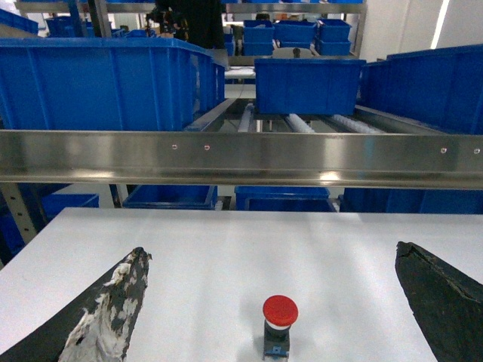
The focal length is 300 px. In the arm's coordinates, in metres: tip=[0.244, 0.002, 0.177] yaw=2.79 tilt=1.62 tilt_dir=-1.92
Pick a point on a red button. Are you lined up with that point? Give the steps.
Red button: pixel (280, 313)
Spot straight below the gripper: below the picture
Offset right in the picture ~ 0.027 m
Offset up in the picture ~ 0.147 m
Picture right, in the arm's axes = (cos(yaw), sin(yaw)) = (cos(2.79), sin(2.79)) = (-0.939, 0.344)
Picture up, in the arm's axes = (-sin(yaw), cos(yaw)) = (-0.344, -0.939)
Move = offset right * picture right + offset up * picture up = 0.027 * (-0.939, 0.344) + 0.147 * (-0.344, -0.939) = (-0.076, -0.129) m
Target = tip + move = (0.244, 0.002) + (-0.076, -0.129) = (0.168, -0.127) m
Length of the move = sqrt((-0.076)**2 + (-0.129)**2) = 0.150 m
Lined up (within 0.02 m)? 0.150 >= 0.02, so no
